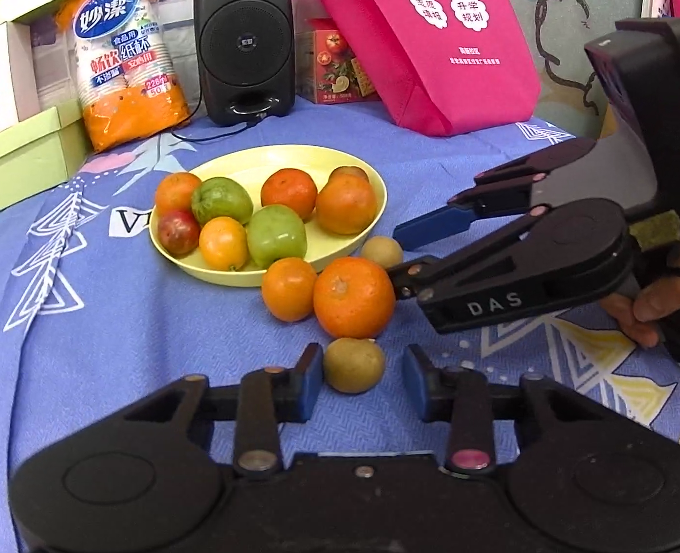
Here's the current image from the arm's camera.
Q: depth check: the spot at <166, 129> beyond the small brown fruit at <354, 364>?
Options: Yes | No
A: Yes
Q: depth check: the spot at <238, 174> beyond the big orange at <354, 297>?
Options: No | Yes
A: Yes
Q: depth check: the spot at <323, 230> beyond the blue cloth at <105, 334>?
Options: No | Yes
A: Yes
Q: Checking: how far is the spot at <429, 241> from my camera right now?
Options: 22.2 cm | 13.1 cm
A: 22.2 cm
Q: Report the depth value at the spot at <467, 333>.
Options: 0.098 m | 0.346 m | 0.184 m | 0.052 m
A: 0.184 m
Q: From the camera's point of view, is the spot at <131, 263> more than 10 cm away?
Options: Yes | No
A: Yes
